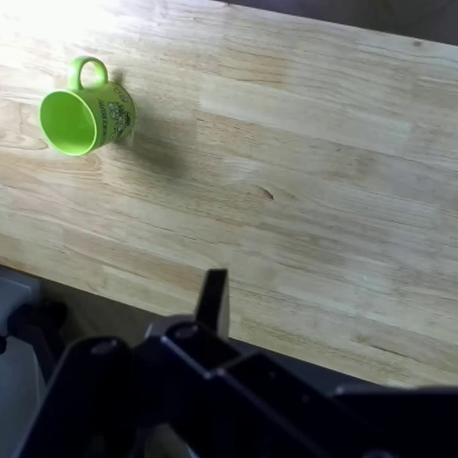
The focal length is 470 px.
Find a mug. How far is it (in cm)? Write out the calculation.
Position in the image: (113, 115)
Endpoints: (49, 143), (119, 84)
Apparent span = √((119 − 49)² + (143 − 84)²) = 92 px
Real span ≈ 12.4 cm
Distance = focal length × real span ÷ apparent span = 470 × 12.4 ÷ 92 = 63.3 cm
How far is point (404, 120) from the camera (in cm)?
57.2
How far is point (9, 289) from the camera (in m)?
1.805
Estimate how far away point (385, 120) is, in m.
0.578
